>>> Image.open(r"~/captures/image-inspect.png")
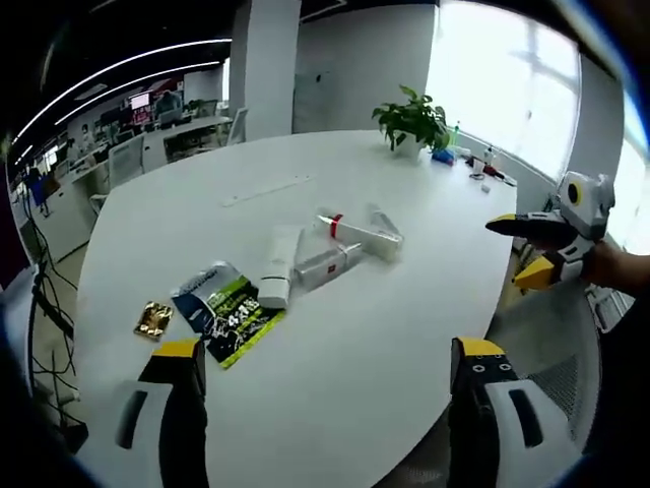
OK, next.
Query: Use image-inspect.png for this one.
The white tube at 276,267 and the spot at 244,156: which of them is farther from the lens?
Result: the spot at 244,156
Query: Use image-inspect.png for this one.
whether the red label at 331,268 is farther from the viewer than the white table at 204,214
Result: no
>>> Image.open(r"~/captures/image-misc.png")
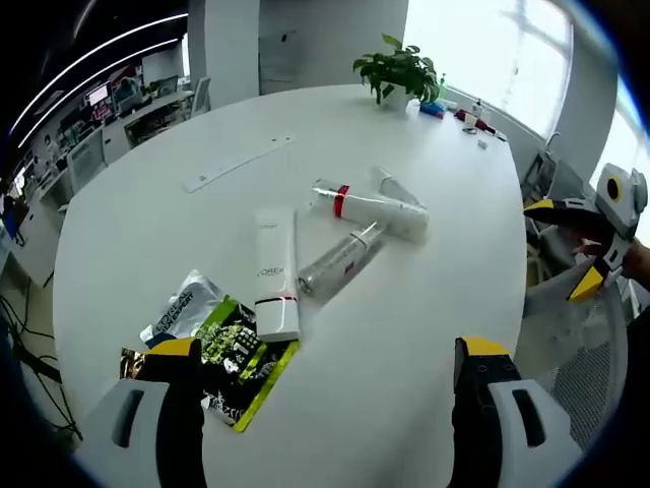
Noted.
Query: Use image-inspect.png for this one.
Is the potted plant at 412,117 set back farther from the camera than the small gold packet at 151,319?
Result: yes
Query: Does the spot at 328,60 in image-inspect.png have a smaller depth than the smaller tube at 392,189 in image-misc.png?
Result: no
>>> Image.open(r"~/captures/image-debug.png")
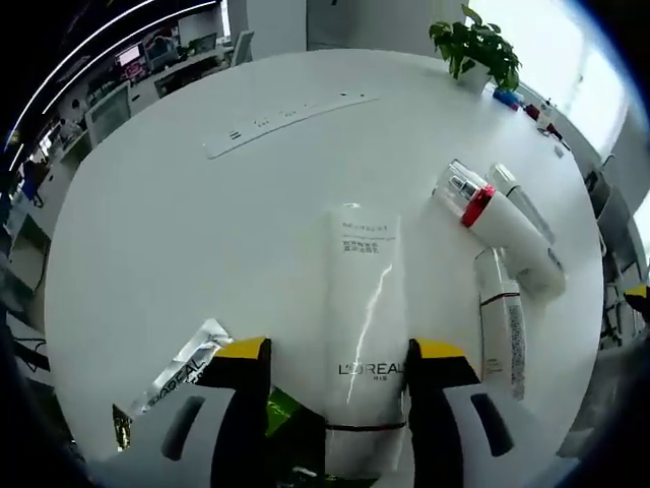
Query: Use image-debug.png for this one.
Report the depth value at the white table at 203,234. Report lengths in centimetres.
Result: 16.0 centimeters
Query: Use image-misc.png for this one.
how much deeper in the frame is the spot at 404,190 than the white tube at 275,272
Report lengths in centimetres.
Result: 10.8 centimeters
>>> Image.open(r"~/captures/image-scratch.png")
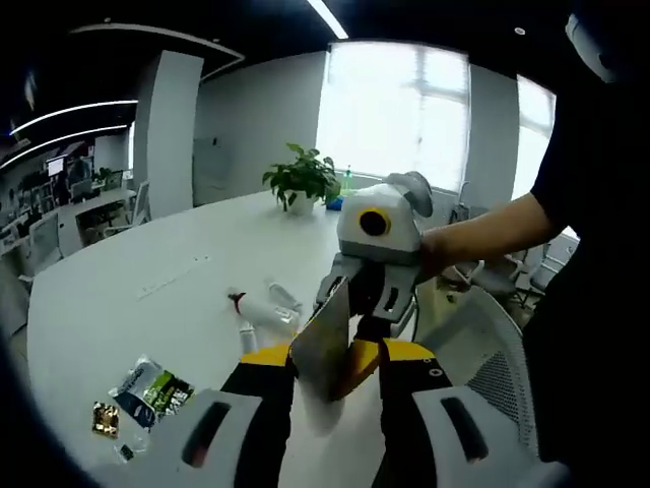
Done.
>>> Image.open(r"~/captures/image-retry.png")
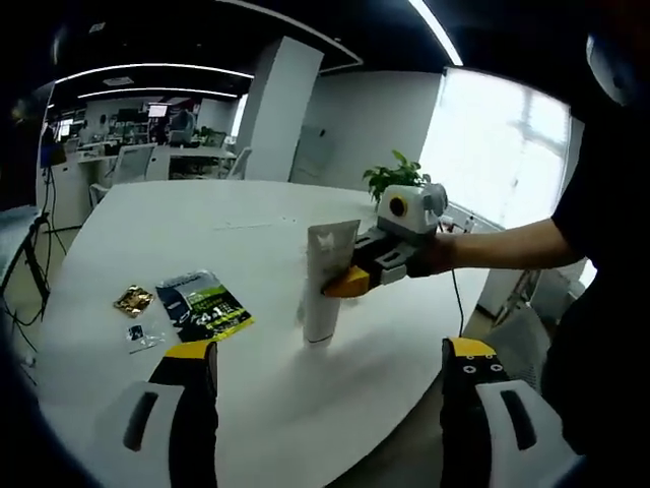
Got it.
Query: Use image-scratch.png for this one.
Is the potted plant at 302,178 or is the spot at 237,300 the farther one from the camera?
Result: the potted plant at 302,178
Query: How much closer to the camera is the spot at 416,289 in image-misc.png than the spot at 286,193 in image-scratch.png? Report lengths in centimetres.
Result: 78.5 centimeters
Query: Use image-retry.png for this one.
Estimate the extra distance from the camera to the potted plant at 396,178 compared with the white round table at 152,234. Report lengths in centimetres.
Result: 61.0 centimeters
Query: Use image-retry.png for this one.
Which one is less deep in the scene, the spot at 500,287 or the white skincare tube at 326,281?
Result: the white skincare tube at 326,281
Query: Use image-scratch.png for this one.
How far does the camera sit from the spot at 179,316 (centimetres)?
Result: 34.8 centimeters
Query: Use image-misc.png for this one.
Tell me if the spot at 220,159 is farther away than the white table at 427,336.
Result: yes
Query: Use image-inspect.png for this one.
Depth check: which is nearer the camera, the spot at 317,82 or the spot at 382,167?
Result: the spot at 382,167
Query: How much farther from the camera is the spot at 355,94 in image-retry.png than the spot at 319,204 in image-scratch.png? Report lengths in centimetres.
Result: 150.0 centimeters
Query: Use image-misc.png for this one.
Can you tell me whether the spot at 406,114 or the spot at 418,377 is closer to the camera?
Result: the spot at 418,377
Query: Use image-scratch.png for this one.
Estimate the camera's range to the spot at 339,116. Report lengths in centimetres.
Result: 226.7 centimeters
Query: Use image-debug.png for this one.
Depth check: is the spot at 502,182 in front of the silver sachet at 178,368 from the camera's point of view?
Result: no
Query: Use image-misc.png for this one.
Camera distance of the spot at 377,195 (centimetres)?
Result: 28.8 centimeters
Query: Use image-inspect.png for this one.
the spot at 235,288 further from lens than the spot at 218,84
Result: no
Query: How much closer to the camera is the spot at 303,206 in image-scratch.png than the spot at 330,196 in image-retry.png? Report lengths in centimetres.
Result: 17.4 centimeters
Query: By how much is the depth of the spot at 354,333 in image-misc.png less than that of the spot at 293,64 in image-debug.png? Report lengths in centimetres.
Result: 25.5 centimeters
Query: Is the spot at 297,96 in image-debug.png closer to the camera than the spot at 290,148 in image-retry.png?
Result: yes
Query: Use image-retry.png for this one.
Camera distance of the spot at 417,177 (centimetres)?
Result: 102.3 centimeters
